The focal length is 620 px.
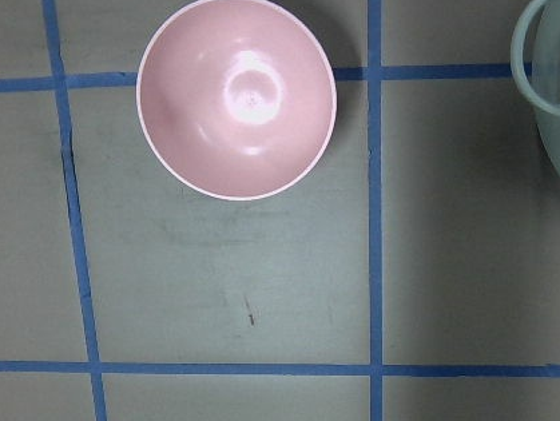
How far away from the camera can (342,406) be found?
0.516 m

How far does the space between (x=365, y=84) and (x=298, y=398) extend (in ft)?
0.870

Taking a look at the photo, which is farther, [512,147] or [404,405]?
[404,405]

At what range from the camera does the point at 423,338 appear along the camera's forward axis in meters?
0.492

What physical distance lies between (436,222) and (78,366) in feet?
1.080

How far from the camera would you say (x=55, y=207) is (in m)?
0.520

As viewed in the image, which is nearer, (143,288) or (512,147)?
(512,147)

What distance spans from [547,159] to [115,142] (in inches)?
13.02

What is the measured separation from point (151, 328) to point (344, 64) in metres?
0.268

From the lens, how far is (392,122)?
0.460m

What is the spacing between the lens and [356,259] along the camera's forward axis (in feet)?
1.598

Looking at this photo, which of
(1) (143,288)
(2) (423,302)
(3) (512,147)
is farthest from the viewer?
(1) (143,288)

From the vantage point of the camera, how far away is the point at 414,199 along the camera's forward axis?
469mm

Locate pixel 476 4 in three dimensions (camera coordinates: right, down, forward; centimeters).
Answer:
(13.9, -14.6, 43.2)

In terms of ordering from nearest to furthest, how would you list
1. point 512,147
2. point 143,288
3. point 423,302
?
point 512,147 → point 423,302 → point 143,288

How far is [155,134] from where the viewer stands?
441 millimetres

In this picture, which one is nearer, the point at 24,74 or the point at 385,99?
the point at 385,99

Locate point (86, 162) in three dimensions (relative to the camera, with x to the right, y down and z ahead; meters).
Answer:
(-0.152, -0.038, 0.507)

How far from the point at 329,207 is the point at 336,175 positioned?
0.085 ft

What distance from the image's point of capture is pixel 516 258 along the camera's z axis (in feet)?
1.525

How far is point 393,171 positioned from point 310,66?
0.332ft

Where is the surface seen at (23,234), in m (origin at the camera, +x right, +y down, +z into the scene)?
(-0.209, 0.020, 0.529)

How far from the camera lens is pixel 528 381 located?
0.484 m
